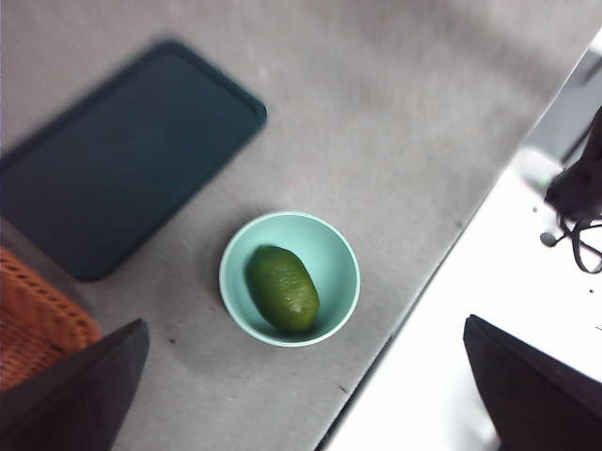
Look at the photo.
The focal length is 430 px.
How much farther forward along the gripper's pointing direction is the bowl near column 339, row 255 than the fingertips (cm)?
Around 25.8cm.
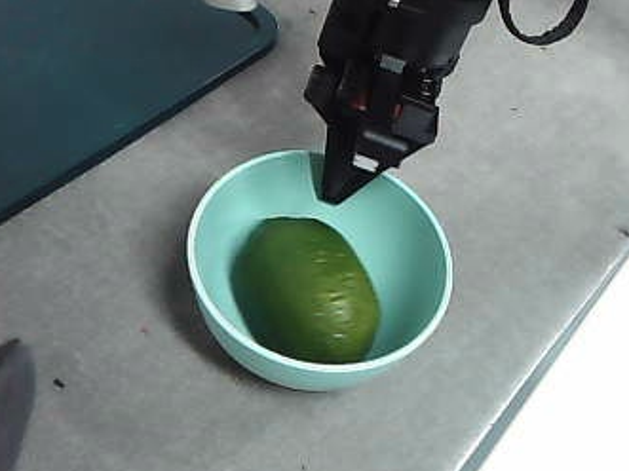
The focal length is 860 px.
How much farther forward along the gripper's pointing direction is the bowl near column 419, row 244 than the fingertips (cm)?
Around 26.7cm.
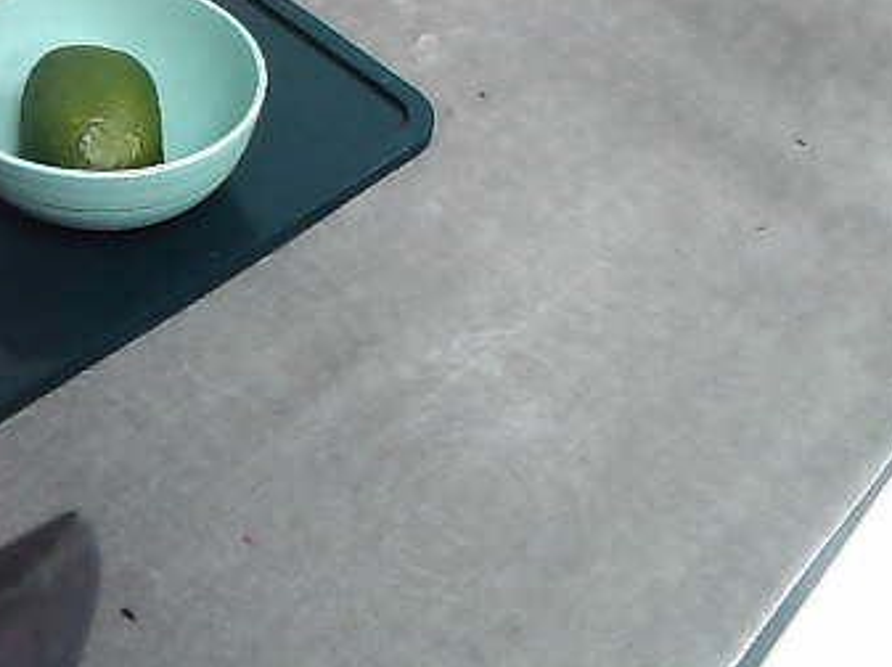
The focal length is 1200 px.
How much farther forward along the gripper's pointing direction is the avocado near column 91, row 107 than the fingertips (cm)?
Around 35.2cm.
